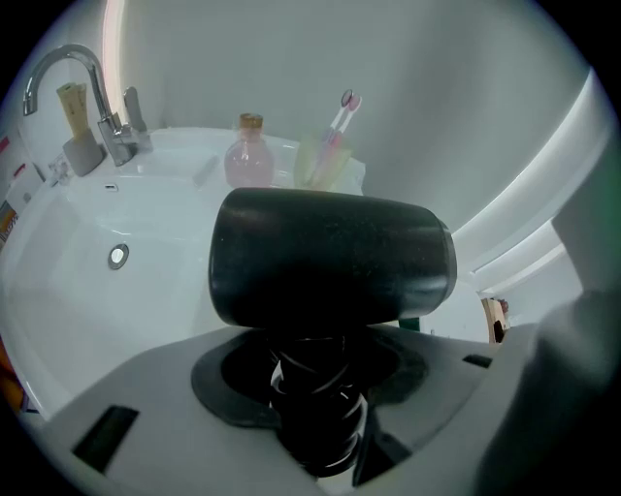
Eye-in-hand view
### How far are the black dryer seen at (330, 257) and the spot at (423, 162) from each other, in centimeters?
Close to 55.3 cm.

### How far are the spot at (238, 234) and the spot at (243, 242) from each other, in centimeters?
Close to 0.4 cm.

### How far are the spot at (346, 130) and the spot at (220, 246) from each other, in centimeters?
Close to 43.5 cm.

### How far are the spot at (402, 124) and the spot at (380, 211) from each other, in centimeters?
Close to 44.3 cm.

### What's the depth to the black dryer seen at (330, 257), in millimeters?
63 mm or so.

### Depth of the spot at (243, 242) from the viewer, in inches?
That's 2.4 in.

